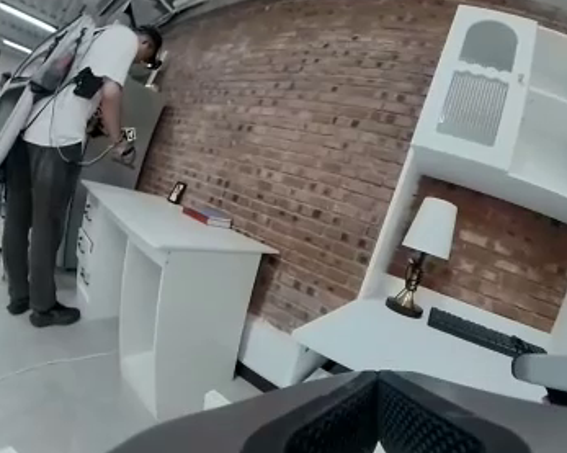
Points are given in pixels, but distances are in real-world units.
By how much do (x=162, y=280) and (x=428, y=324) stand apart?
33.47 inches

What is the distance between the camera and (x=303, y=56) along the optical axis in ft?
4.506

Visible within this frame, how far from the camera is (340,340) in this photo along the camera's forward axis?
423 millimetres

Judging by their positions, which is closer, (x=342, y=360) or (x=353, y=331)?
(x=342, y=360)

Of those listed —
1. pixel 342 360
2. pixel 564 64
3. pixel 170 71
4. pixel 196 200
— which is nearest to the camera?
pixel 342 360

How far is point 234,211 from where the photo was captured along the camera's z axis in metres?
1.476

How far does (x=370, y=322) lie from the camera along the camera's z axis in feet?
1.810

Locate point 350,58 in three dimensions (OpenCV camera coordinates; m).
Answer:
(0.297, -0.920, 1.192)

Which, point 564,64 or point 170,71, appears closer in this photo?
point 564,64

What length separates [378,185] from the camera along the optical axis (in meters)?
1.019

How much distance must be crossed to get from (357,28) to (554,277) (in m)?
1.627

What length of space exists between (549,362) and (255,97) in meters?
1.730

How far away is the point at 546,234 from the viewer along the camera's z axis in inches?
23.12

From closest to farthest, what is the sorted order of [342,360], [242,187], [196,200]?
[342,360] → [242,187] → [196,200]

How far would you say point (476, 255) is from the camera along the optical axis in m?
0.747

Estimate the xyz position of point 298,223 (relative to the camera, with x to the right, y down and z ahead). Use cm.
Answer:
(6.9, -1.6, 122.6)

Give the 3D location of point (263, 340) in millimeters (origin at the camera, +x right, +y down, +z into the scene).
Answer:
(-126, 587, 1250)

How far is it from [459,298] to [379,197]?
0.550 meters

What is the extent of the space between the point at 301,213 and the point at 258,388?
96.9 centimetres

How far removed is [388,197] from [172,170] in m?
1.596

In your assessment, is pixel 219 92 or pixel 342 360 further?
pixel 219 92

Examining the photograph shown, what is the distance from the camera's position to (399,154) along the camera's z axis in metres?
0.981

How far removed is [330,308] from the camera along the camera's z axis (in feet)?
3.554
